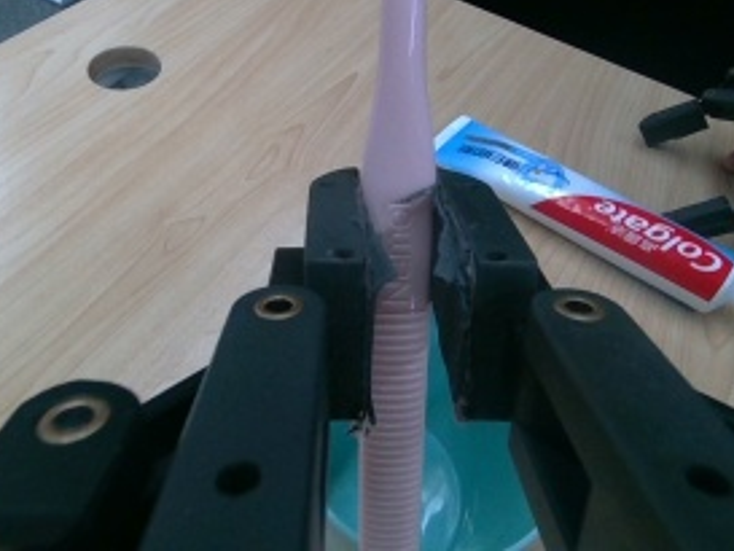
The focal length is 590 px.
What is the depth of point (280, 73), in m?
0.421
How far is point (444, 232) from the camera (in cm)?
9.5
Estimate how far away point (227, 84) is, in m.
0.408
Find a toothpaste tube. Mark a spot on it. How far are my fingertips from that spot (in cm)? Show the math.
Where the fingertips would meet: at (409, 239), depth ≈ 11.2 cm
Toothpaste tube: at (595, 221), depth ≈ 33.3 cm
Ahead = object depth - fingertip depth = 33.3 - 11.2 = 22.1 cm
Right of the fingertips ≈ 12.6 cm
Down from the fingertips ≈ -0.6 cm
Total distance = √(ahead² + right² + down²) = √(22.1² + 12.6² + (-0.6)²) = 25.4 cm
